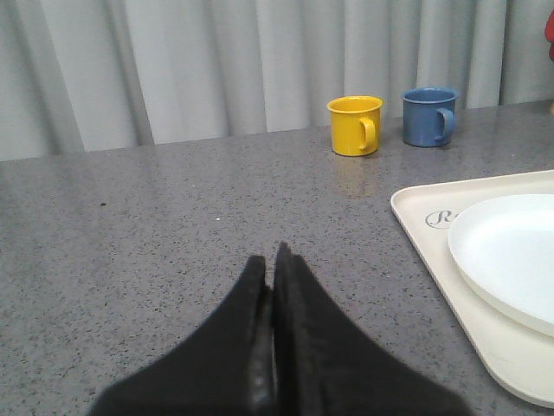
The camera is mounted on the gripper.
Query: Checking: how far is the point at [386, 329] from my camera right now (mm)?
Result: 315
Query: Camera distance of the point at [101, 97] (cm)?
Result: 70.1
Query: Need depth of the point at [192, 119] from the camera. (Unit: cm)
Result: 72.9
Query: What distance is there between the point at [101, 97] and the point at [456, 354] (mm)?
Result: 637
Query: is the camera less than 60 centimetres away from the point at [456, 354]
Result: Yes.
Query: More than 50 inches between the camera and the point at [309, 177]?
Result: No.
